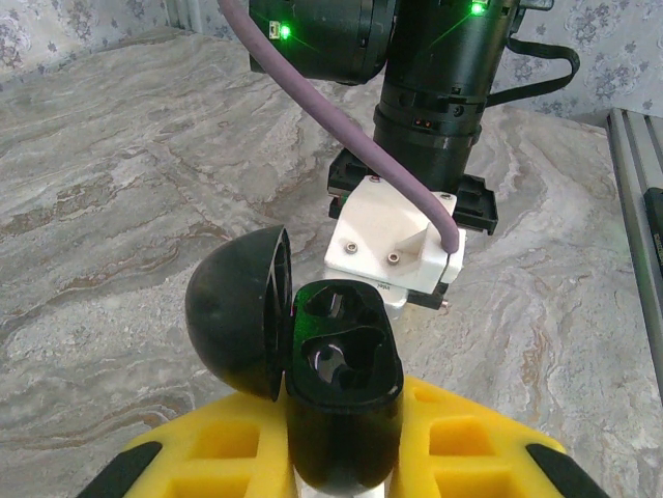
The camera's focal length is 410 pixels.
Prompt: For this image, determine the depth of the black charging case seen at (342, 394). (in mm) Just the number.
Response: 62

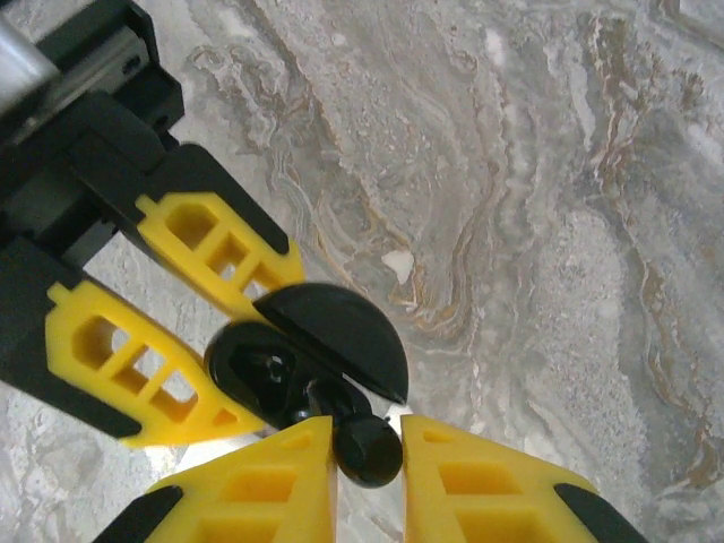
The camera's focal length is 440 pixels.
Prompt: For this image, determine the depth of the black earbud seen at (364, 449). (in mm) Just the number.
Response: 88

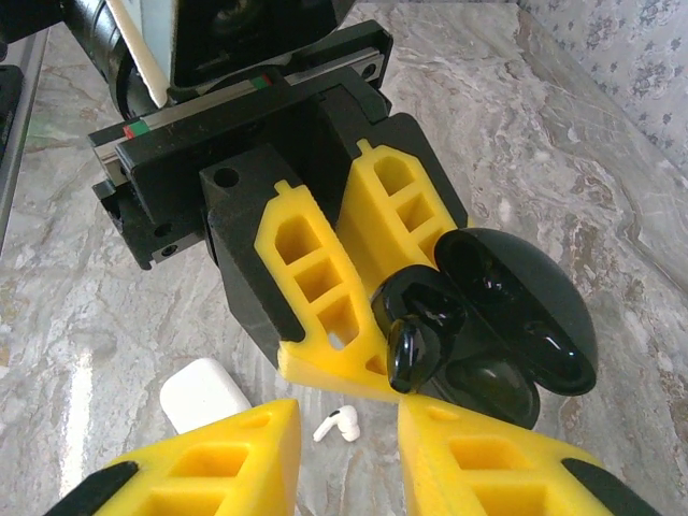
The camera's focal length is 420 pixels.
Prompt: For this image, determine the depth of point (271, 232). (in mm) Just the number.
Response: 100

